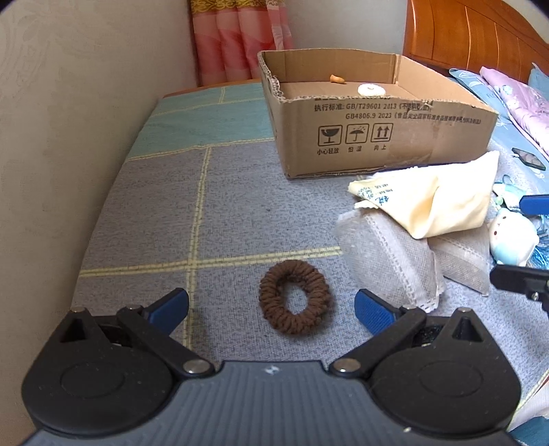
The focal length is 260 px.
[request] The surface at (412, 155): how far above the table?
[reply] 18 millimeters
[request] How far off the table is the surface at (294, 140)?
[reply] 42 millimeters
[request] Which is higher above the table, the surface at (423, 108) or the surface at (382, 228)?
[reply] the surface at (423, 108)
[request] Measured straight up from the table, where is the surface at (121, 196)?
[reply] 0 millimeters
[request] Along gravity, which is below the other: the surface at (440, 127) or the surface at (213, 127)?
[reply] the surface at (213, 127)
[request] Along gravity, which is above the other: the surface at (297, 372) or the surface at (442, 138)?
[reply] the surface at (297, 372)
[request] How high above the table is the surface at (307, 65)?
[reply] 37 millimeters
